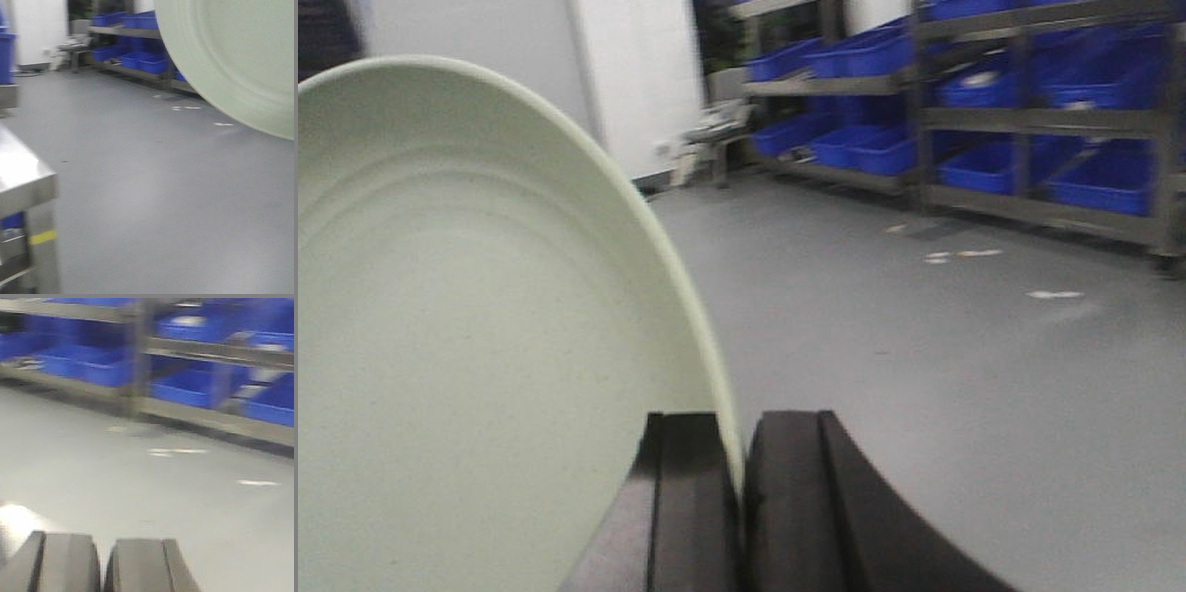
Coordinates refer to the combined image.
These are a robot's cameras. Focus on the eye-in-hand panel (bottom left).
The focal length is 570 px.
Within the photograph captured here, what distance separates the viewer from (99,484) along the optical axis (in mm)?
2816

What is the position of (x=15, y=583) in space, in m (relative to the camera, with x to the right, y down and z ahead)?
(-0.022, 0.023, 0.096)

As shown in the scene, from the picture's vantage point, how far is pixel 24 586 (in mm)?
95

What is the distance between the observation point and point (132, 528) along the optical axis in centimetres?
235.5

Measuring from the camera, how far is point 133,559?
0.104 m

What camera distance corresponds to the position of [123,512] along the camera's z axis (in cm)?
250.3

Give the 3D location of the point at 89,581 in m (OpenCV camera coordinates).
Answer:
(-0.010, 0.024, 0.102)

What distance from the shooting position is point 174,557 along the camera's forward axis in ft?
0.356

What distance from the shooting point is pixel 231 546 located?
2.229 metres

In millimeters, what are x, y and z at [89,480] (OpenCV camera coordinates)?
(-287, 178, 2848)

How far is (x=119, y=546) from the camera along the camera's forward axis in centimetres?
10.6

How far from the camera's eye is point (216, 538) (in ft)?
7.512
